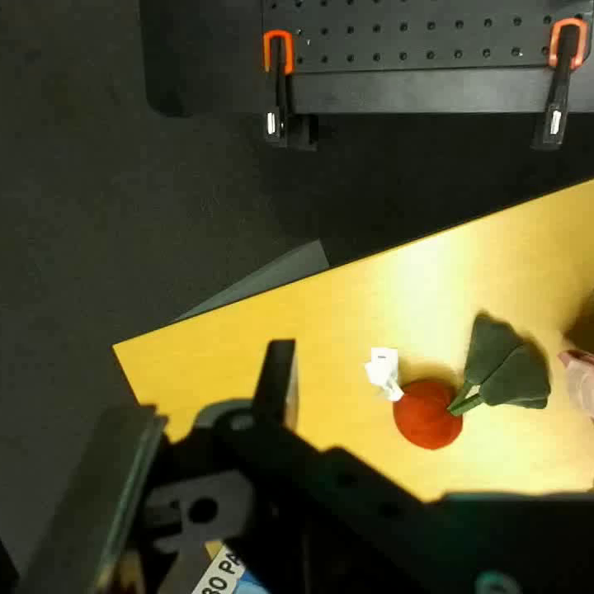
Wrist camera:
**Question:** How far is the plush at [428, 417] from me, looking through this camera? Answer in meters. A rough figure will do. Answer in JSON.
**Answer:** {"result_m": 0.72}

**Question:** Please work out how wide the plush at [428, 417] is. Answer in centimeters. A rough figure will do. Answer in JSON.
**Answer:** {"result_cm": 7}

